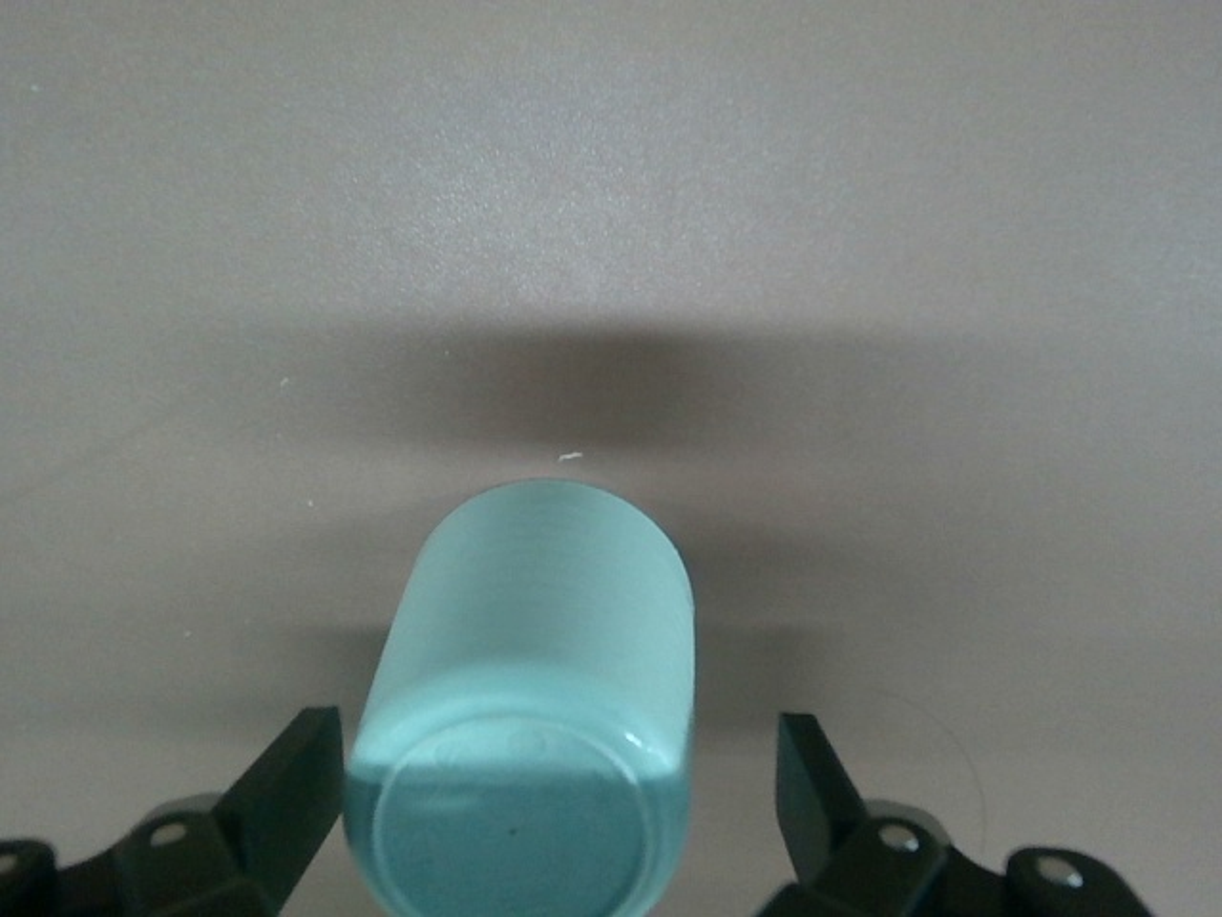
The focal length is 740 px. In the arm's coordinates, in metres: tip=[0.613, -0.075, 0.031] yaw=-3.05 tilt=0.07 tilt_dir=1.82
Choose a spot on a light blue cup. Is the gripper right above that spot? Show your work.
Light blue cup: at (520, 784)
Going straight down, the gripper lands at: (567, 730)
Offset right in the image ≈ -0.006 m
Offset up in the image ≈ 0.017 m (measured parallel to the ground, though from here the point appears below the landing spot)
Image right, in the arm's axes = (cos(yaw), sin(yaw)) = (cos(-3.05), sin(-3.05)) = (-0.996, -0.091)
Image up, in the arm's axes = (-sin(yaw), cos(yaw)) = (0.091, -0.996)
Move = offset right × image right + offset up × image up = -0.006 × (-0.996, -0.091) + 0.017 × (0.091, -0.996) = (0.008, -0.016) m
Target = tip + move = (0.613, -0.075) + (0.008, -0.016) = (0.621, -0.091) m
Length of the move = √(0.008² + (-0.016)²) = 0.018 m
Lined up (within 0.02 m)? 0.018 < 0.02, so yes
